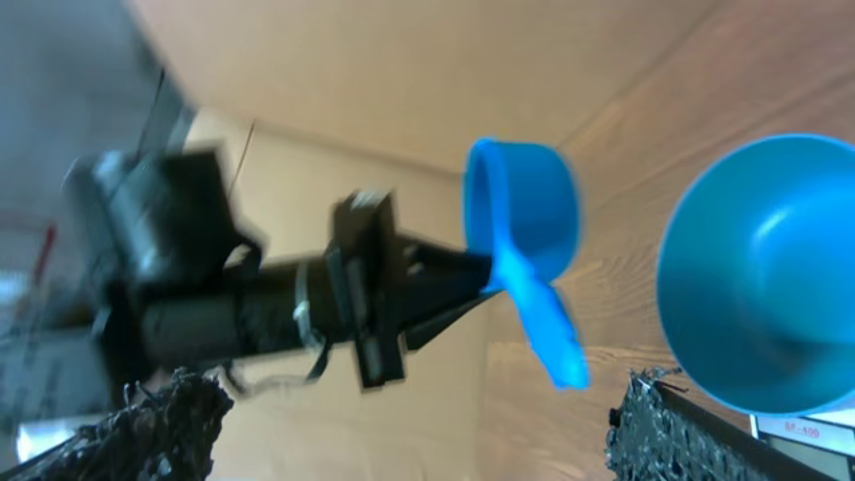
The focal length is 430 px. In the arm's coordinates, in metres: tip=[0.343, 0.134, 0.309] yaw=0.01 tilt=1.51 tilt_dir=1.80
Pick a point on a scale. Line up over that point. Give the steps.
Scale: pixel (815, 438)
Going straight down, the gripper lands: right of the image
Offset right in the image: about -0.113 m
Offset up in the image: about 0.093 m
Image right, in the arm's axes = (cos(yaw), sin(yaw)) = (cos(0.01), sin(0.01)) = (1.000, 0.010)
Image up, in the arm's axes = (-sin(yaw), cos(yaw)) = (-0.010, 1.000)
Move = offset right * image right + offset up * image up = -0.113 * (1.000, 0.010) + 0.093 * (-0.010, 1.000) = (-0.114, 0.092) m
New position = tip + move = (0.343, 0.134) + (-0.114, 0.092) = (0.229, 0.226) m
Length of the move = sqrt((-0.114)^2 + 0.092^2) = 0.146 m
Already lined up (within 0.02 m)? 0.146 >= 0.02, so no
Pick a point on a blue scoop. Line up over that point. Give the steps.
Blue scoop: pixel (521, 201)
Going straight down, the gripper lands: right of the image
Offset right in the image: about -0.013 m
Offset up in the image: about 0.122 m
Image right, in the arm's axes = (cos(yaw), sin(yaw)) = (cos(0.01), sin(0.01)) = (1.000, 0.010)
Image up, in the arm's axes = (-sin(yaw), cos(yaw)) = (-0.010, 1.000)
Move = offset right * image right + offset up * image up = -0.013 * (1.000, 0.010) + 0.122 * (-0.010, 1.000) = (-0.014, 0.122) m
New position = tip + move = (0.343, 0.134) + (-0.014, 0.122) = (0.329, 0.256) m
Length of the move = sqrt((-0.014)^2 + 0.122^2) = 0.123 m
Already lined up (within 0.02 m)? 0.123 >= 0.02, so no
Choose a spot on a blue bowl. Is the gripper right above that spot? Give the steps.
Blue bowl: pixel (755, 271)
Going straight down, the gripper lands: right of the image
Offset right in the image: about -0.059 m
Offset up in the image: about 0.192 m
Image right, in the arm's axes = (cos(yaw), sin(yaw)) = (cos(0.01), sin(0.01)) = (1.000, 0.010)
Image up, in the arm's axes = (-sin(yaw), cos(yaw)) = (-0.010, 1.000)
Move = offset right * image right + offset up * image up = -0.059 * (1.000, 0.010) + 0.192 * (-0.010, 1.000) = (-0.061, 0.191) m
New position = tip + move = (0.343, 0.134) + (-0.061, 0.191) = (0.282, 0.325) m
Length of the move = sqrt((-0.061)^2 + 0.191^2) = 0.201 m
Lined up (within 0.02 m)? 0.201 >= 0.02, so no
